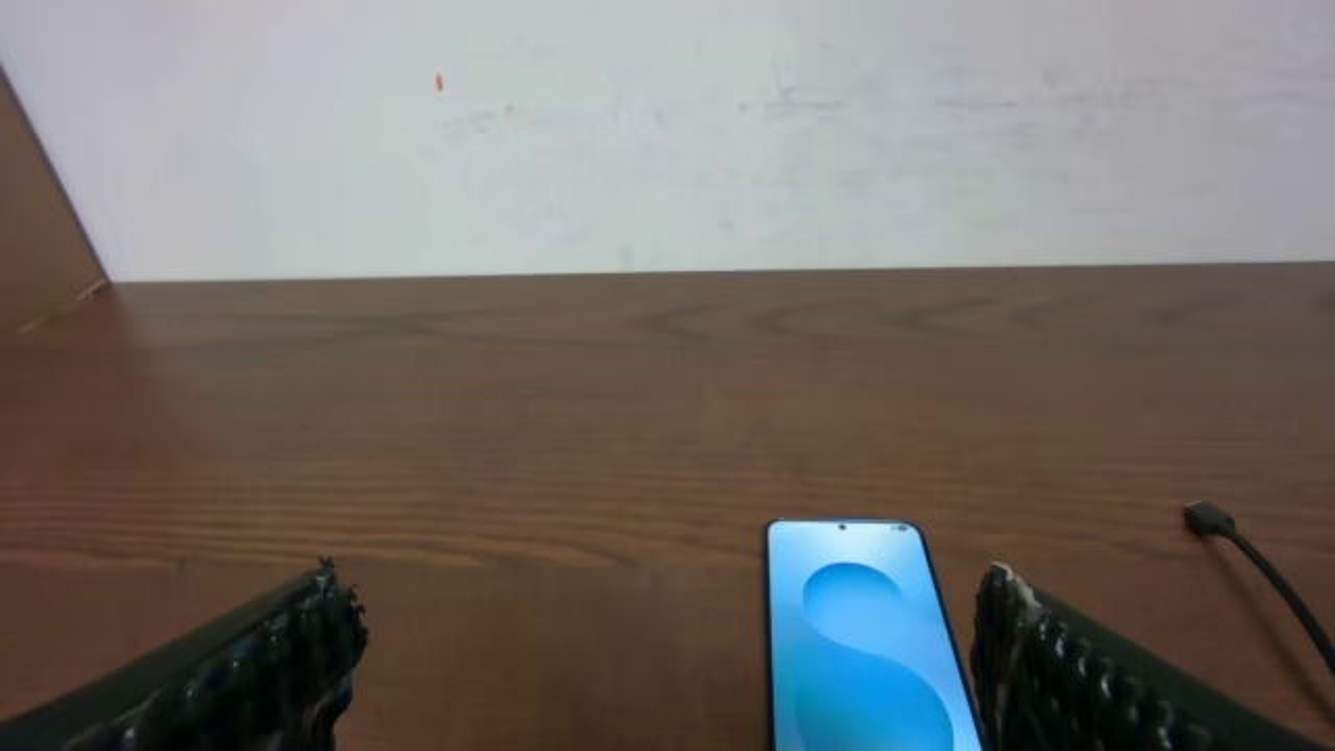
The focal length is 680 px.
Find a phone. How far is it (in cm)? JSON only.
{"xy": [868, 691], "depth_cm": 25.4}
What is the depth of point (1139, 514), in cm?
34.0
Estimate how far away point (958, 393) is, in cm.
43.6
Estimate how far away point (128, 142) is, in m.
0.57
